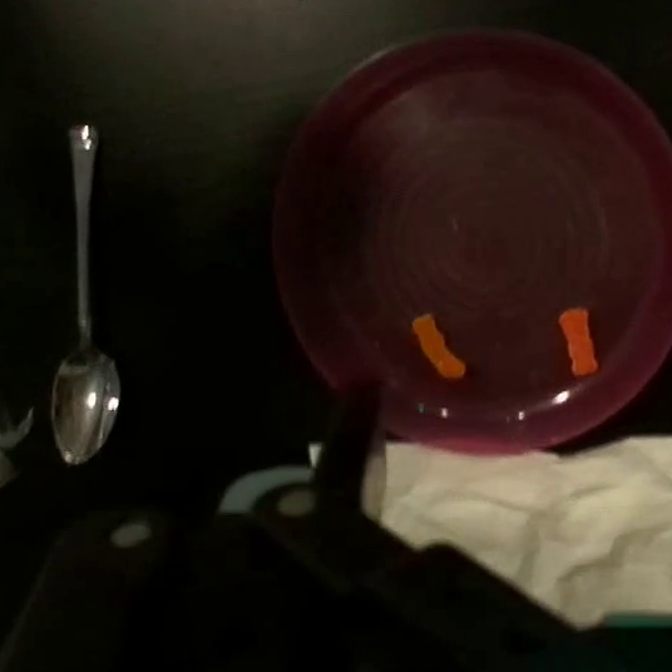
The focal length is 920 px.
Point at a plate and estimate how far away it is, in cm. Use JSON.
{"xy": [484, 193], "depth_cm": 41.2}
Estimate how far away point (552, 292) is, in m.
0.417
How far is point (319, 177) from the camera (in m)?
0.420
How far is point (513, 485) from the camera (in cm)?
44.5
